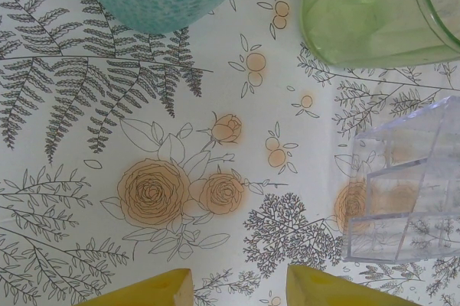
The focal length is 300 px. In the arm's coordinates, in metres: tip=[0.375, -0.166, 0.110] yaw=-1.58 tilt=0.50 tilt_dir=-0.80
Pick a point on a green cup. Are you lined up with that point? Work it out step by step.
Green cup: pixel (353, 27)
Where the gripper would land: (183, 215)
Gap right in the picture ~ 0.074 m
Gap up in the picture ~ 0.098 m
Picture right, in the arm's axes = (cos(yaw), sin(yaw)) = (cos(-1.58), sin(-1.58)) = (-0.009, -1.000)
Picture up, in the arm's axes = (-sin(yaw), cos(yaw)) = (1.000, -0.009)
Move = gap right * picture right + gap up * picture up = 0.074 * (-0.009, -1.000) + 0.098 * (1.000, -0.009) = (0.097, -0.075) m
Goal = tip + move = (0.375, -0.166) + (0.097, -0.075) = (0.472, -0.241) m
Distance to move = sqrt(0.097**2 + (-0.075)**2) = 0.123 m
Lined up (within 0.02 m)? 0.123 >= 0.02, so no
